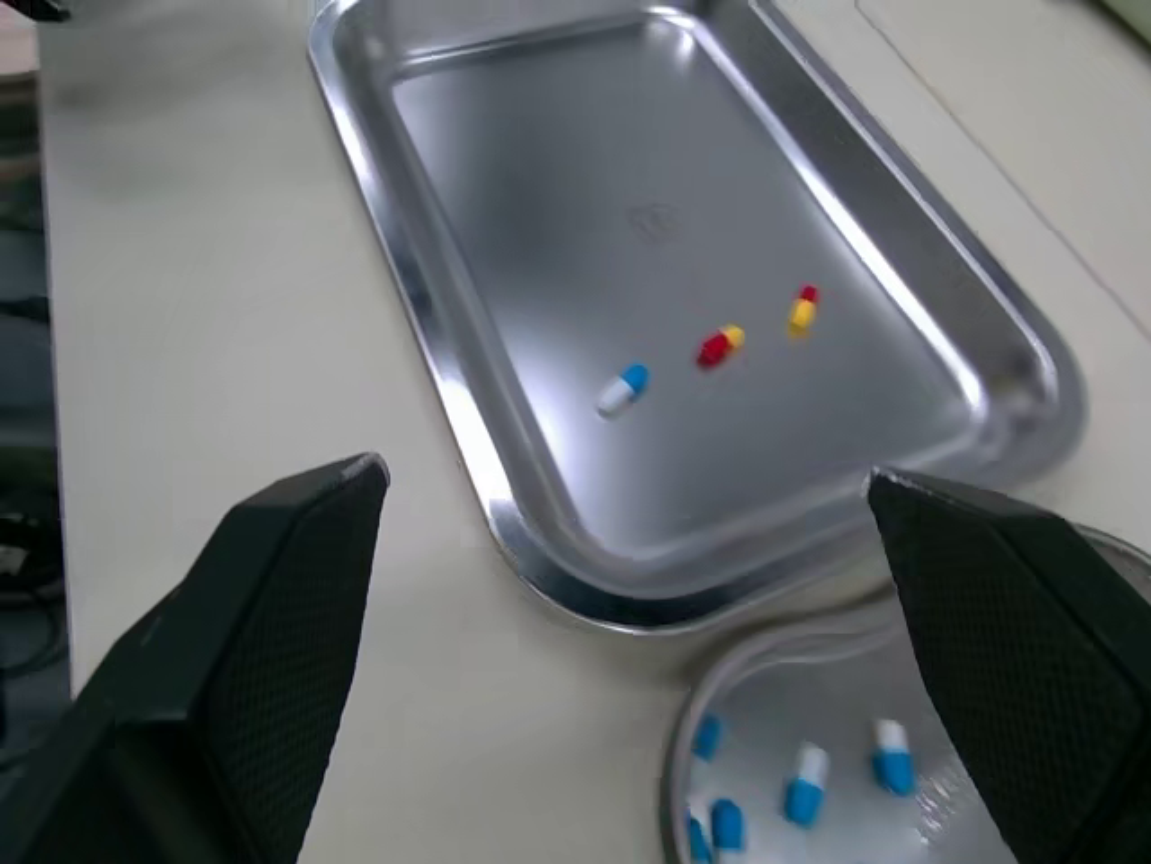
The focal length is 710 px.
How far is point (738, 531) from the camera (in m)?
0.229
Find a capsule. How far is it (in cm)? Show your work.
Location: (892, 764)
Opposite edges: (893, 720), (893, 792)
Apparent size = 792 - 720 = 72 px
Actual size ≈ 1.9 cm
Distance from the camera = focal length * actual size / apparent size = 710 * 1.9 / 72 = 18.7 cm
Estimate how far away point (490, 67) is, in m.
0.326
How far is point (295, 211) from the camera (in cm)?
27.6
